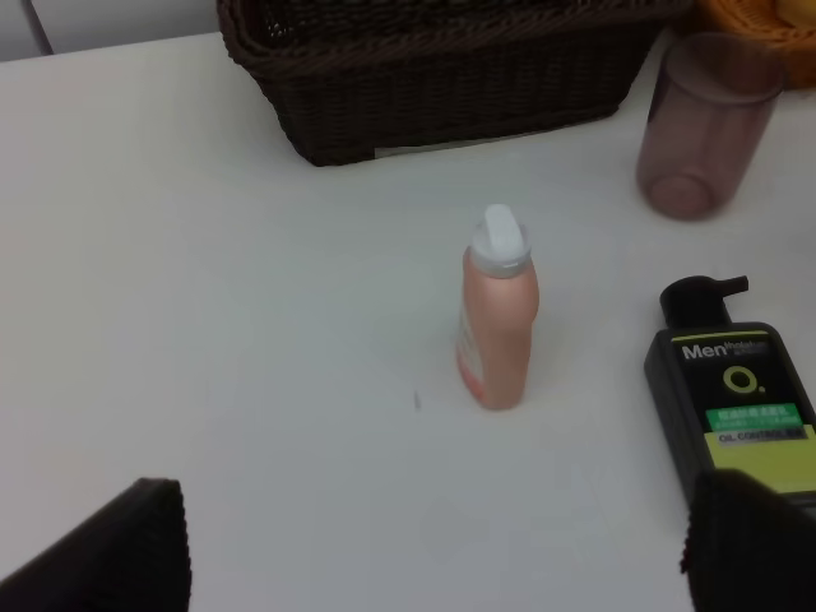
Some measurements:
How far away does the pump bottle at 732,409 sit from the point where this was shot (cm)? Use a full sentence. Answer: In camera coordinates, the pump bottle at 732,409 has a depth of 37.1 cm.
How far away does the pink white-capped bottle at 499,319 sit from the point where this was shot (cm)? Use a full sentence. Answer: In camera coordinates, the pink white-capped bottle at 499,319 has a depth of 35.6 cm.
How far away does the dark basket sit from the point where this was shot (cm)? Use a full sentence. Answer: In camera coordinates, the dark basket has a depth of 47.4 cm.
